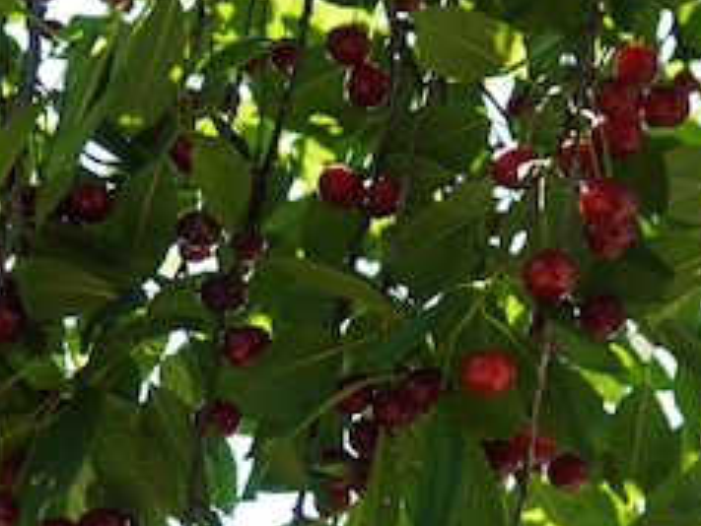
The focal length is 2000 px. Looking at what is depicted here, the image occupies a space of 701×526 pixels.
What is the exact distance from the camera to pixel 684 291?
1317 mm

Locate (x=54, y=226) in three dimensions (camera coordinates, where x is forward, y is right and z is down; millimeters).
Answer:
(1088, -159, -20)

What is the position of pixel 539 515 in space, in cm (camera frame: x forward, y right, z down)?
(150, 14, 19)

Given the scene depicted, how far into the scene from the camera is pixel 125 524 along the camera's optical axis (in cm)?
107

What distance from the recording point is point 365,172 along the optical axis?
1.25m

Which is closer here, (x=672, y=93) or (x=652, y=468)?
(x=672, y=93)

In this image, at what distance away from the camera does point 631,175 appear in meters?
1.12

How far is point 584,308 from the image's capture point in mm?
1048

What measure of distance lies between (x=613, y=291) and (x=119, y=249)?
0.87 feet

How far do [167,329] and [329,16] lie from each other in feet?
3.37

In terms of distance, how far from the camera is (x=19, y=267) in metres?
1.04

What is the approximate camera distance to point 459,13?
3.51ft

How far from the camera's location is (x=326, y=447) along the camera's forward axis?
41.6 inches

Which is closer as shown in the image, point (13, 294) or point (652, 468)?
point (13, 294)

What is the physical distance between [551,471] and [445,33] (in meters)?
0.34

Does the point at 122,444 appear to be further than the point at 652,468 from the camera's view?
No

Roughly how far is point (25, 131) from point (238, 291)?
0.72 ft

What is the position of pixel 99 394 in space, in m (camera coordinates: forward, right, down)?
(1.01, -0.13, 0.07)

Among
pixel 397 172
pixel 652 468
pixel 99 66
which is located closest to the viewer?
pixel 99 66

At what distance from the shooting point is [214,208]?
1.15 metres

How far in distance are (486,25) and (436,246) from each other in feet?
0.40

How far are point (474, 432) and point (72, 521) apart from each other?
230mm

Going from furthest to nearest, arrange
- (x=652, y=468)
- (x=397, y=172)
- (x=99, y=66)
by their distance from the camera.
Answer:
(x=652, y=468), (x=397, y=172), (x=99, y=66)
